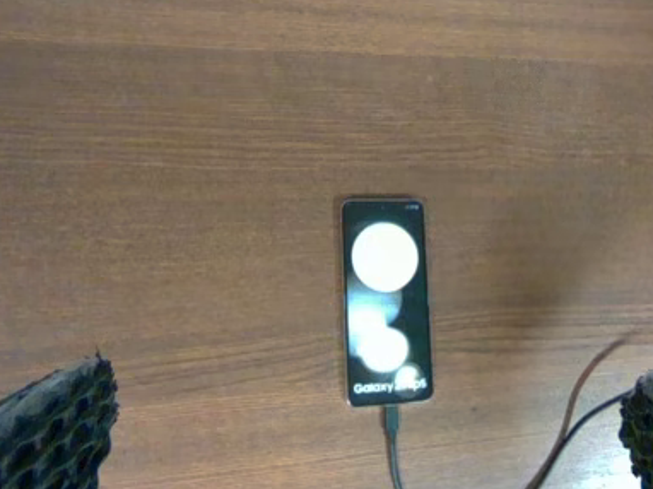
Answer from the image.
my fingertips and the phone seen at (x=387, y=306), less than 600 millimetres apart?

Yes

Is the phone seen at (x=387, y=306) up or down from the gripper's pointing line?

Down

